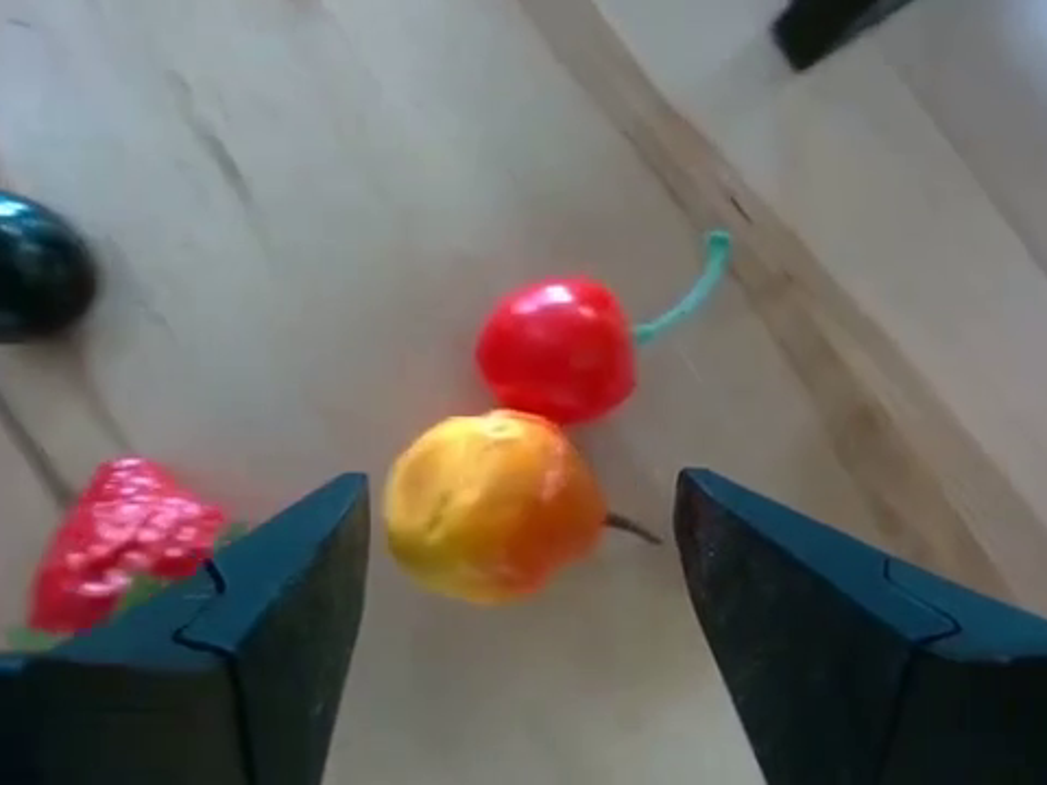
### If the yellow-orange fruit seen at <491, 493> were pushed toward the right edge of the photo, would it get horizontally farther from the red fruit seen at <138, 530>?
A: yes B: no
A

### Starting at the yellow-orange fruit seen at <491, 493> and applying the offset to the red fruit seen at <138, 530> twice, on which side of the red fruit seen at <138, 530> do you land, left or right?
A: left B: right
A

